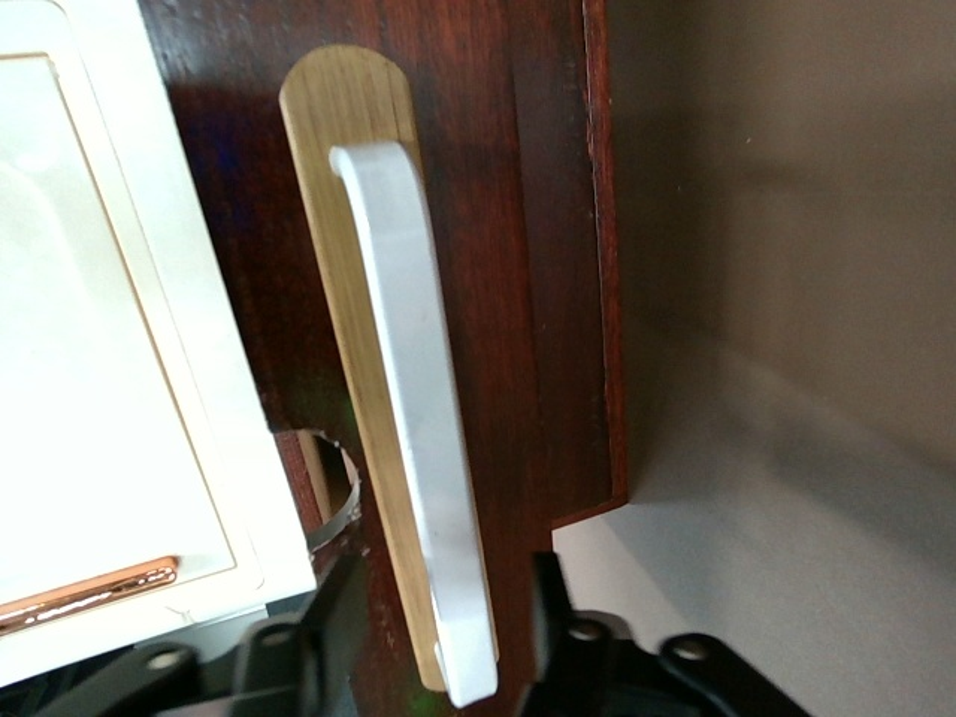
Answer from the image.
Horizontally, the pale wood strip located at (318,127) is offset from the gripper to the left.
